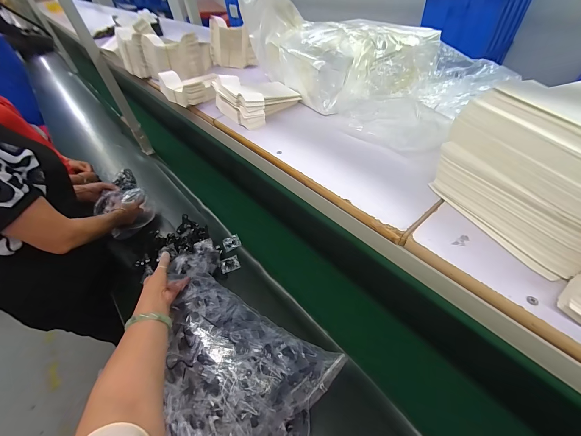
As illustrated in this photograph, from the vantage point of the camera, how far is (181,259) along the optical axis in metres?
0.59

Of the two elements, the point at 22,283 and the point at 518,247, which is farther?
the point at 22,283

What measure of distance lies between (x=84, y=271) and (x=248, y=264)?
0.47m

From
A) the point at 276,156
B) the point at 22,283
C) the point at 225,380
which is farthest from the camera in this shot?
the point at 22,283

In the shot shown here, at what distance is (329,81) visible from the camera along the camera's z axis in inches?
16.27

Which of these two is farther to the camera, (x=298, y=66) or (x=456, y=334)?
(x=456, y=334)

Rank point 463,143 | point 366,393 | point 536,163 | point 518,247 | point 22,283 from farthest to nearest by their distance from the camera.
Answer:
point 22,283 → point 366,393 → point 463,143 → point 518,247 → point 536,163

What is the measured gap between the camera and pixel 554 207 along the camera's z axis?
21.0 cm

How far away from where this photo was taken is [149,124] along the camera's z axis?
1.21 metres

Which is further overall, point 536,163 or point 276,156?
point 276,156

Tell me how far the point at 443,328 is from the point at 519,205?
567mm

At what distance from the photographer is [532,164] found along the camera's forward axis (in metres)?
0.22

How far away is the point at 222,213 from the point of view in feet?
3.07

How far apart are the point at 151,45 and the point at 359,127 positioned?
0.57 metres

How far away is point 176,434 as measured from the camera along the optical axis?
432mm

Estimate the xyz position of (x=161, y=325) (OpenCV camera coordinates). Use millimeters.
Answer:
(-211, 176, 417)

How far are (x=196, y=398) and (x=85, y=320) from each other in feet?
1.91

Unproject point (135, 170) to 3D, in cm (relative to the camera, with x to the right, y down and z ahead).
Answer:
(-72.1, -22.2, 118.9)

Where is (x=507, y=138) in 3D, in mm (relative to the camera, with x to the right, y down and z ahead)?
(199, -73, 235)

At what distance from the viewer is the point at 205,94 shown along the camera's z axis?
0.52 metres

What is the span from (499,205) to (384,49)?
0.34 m

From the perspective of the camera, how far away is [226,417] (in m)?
0.43

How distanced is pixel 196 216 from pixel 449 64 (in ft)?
2.70
